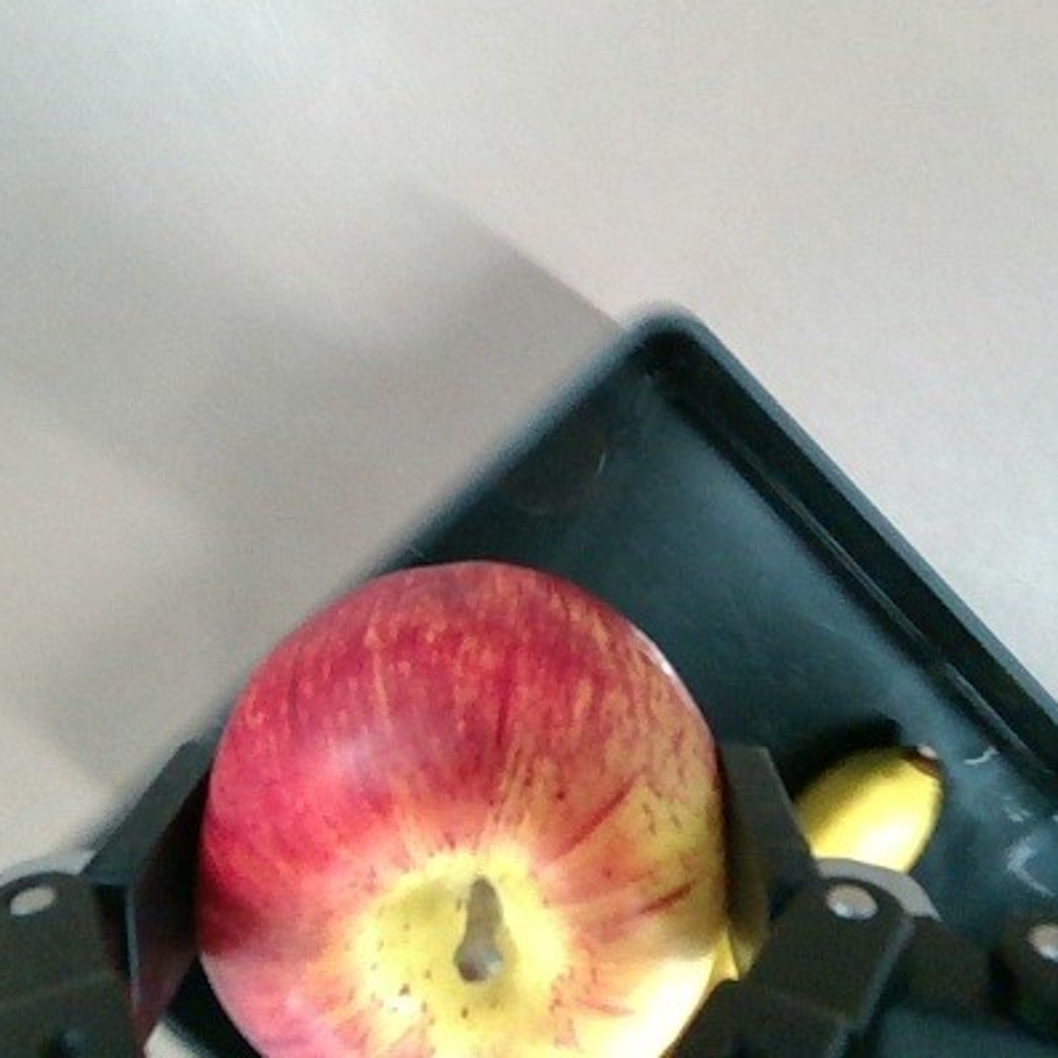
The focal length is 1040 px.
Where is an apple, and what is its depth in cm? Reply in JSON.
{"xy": [459, 814], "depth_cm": 12.1}
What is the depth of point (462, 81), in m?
0.354
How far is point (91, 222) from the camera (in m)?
0.362
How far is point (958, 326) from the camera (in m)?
0.359
